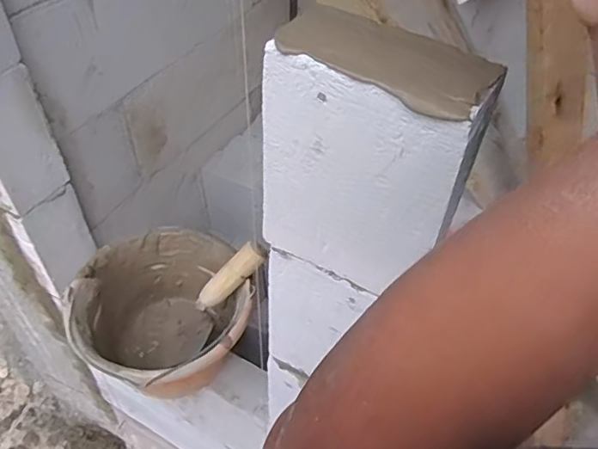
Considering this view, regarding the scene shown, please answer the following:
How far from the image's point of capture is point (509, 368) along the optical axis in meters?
0.19

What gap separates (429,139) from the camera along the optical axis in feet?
1.13

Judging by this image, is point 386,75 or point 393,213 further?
point 393,213

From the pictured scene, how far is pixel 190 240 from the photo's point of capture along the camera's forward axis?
850mm

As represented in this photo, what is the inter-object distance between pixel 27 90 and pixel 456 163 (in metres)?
0.62

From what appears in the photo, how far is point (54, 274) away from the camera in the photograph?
35.22 inches

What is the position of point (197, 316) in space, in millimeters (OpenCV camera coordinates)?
(-162, 147, 867)

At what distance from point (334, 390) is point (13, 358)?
1.65 metres

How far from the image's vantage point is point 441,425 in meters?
0.19

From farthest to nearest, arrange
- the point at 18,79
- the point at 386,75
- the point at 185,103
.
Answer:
1. the point at 185,103
2. the point at 18,79
3. the point at 386,75

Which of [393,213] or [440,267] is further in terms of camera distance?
[393,213]

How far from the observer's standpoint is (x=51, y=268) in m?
0.89

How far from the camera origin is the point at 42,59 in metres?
0.78

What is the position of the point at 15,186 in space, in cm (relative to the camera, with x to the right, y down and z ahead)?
(-40.5, -5.4, 77.8)

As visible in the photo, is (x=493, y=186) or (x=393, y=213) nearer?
(x=393, y=213)

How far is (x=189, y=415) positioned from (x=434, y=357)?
35.11 inches

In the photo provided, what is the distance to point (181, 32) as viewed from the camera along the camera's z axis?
106.3 centimetres

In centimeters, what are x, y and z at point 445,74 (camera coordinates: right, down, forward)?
(9.1, -9.3, 34.1)

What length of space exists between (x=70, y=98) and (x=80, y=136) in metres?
0.07

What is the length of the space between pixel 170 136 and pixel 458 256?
3.266 feet

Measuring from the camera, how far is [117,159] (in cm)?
102.4

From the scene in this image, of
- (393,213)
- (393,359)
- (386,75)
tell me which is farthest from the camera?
(393,213)

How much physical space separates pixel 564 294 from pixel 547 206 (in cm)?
3.1
